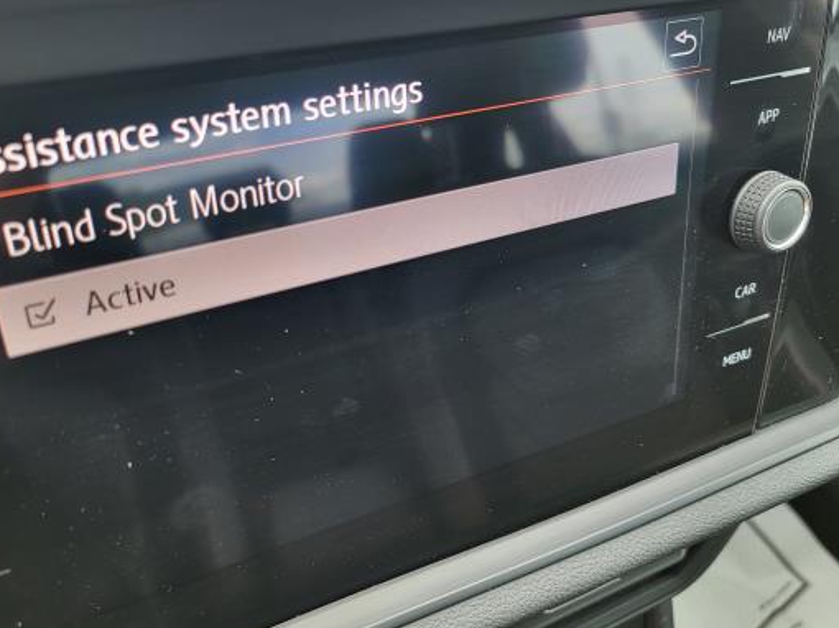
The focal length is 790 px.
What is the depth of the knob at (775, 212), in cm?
21.0
